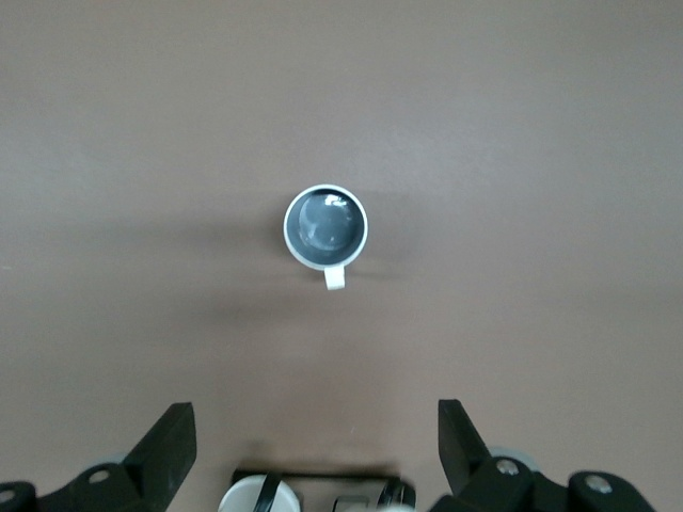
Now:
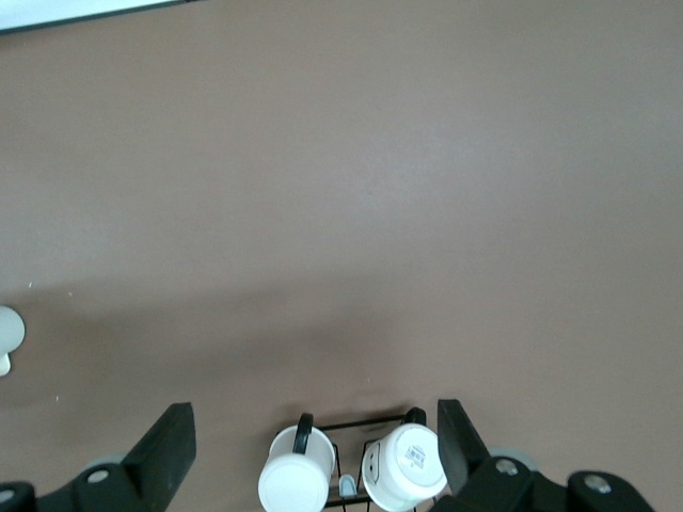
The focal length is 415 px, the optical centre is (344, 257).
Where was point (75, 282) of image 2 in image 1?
[17, 254]
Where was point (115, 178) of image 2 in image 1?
[85, 137]
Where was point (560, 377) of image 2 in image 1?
[574, 463]
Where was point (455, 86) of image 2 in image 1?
[527, 101]
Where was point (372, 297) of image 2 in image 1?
[376, 336]
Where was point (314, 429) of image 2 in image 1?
[280, 487]
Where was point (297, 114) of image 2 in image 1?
[325, 99]
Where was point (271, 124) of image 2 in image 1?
[291, 105]
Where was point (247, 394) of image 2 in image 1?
[207, 420]
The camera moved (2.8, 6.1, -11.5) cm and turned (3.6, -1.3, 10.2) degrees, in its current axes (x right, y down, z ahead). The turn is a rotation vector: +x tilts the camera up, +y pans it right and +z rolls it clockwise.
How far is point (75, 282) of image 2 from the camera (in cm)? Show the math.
Match in image 1: (17, 254)
Lens distortion: small
Corrected for the turn = (17, 254) rotated by (-3.6, 1.3, -10.2) degrees = (37, 336)
Disparity in y = 336 − 282 = 54 px
Pixels from centre = 336 − 257 = 79 px
Depth = (focal length × move down − pixels from centre × move ahead) / disparity = (415 × 6.1 − 79 × (-11.5)) / 54 = (2531.5 − (-908.5)) / 54 = 3440 / 54 = 63.7 cm
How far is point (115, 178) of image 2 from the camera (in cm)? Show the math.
Match in image 1: (85, 137)
Lens distortion: small
Corrected for the turn = (85, 137) rotated by (-3.6, 1.3, -10.2) degrees = (87, 211)
Disparity in y = 211 − 178 = 33 px
Pixels from centre = 211 − 257 = -46 px
Depth = (focal length × move down − pixels from centre × move ahead) / disparity = (415 × 6.1 − (-46) × (-11.5)) / 33 = (2531.5 − 529) / 33 = 2002.5 / 33 = 60.7 cm
